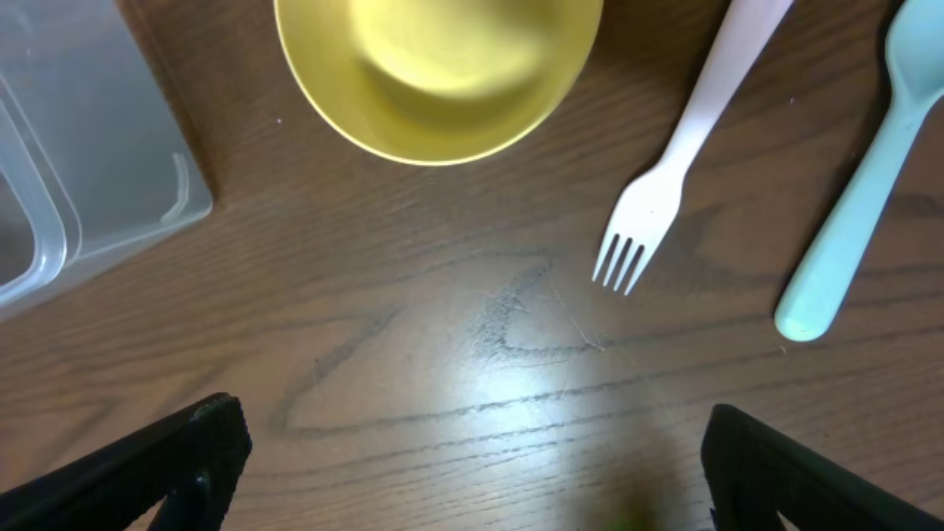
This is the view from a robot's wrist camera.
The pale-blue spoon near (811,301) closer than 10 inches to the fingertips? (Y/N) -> Y.
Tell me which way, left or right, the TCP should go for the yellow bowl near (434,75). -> left
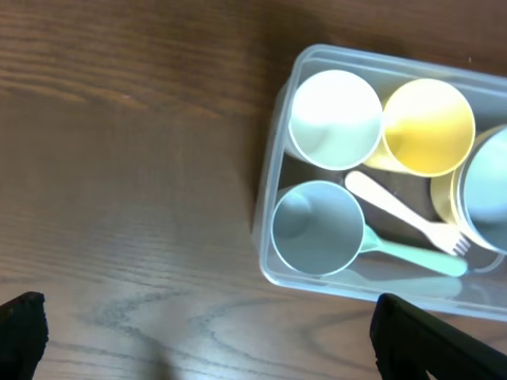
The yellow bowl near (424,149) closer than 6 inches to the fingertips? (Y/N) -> N.
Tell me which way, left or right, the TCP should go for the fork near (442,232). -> right
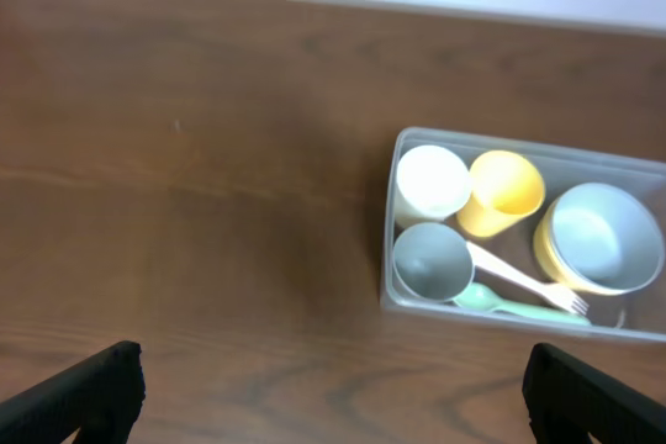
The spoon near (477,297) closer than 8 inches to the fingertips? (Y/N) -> N.
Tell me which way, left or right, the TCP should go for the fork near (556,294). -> right
